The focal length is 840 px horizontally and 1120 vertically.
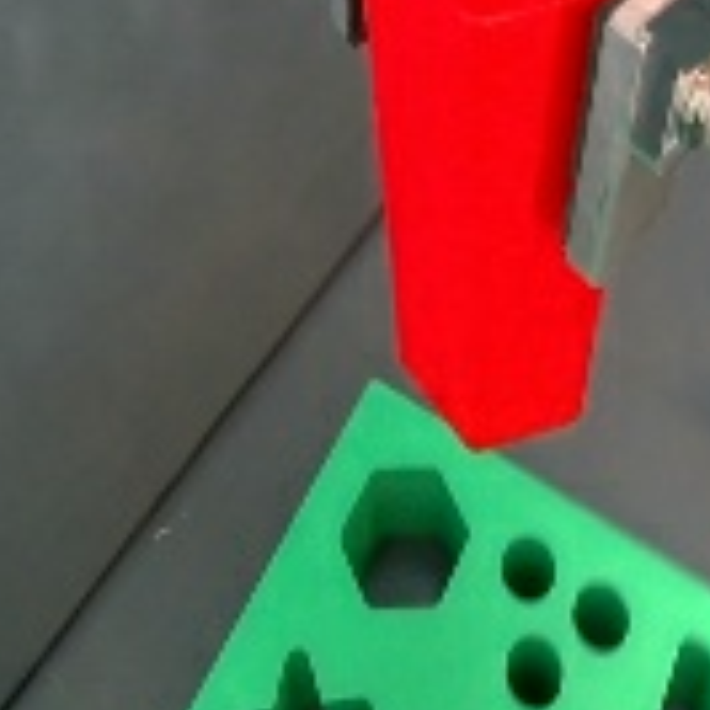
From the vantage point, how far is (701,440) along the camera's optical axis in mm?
409

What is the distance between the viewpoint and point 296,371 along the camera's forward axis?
1.496 ft

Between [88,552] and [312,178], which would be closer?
[88,552]

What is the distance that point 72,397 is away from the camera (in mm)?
404

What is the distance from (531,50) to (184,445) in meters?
0.341

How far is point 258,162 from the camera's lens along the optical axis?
1.484 ft

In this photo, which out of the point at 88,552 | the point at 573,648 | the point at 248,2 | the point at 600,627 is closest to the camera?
the point at 573,648

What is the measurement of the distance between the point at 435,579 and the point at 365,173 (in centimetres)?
18.5

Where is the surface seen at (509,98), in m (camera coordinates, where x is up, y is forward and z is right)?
(0.028, 0.121, 0.023)

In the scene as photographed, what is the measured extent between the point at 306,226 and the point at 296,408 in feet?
0.253

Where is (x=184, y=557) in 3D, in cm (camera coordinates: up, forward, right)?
(-7.2, 41.7, -8.1)

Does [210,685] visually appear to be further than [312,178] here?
No

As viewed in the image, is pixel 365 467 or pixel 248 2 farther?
pixel 248 2

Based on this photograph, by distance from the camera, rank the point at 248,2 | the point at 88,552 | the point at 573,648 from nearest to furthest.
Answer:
the point at 573,648 → the point at 88,552 → the point at 248,2

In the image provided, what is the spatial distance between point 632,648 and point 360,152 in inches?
10.25

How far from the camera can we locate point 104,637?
0.404 meters

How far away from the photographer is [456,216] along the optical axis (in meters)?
0.140

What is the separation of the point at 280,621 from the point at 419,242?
8.41 inches

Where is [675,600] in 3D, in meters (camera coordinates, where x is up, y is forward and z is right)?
(-0.073, 0.326, 0.127)

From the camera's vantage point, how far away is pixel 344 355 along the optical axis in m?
0.457

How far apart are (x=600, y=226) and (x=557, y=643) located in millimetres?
225

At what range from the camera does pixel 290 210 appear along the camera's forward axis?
46.1 cm

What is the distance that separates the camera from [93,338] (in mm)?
408
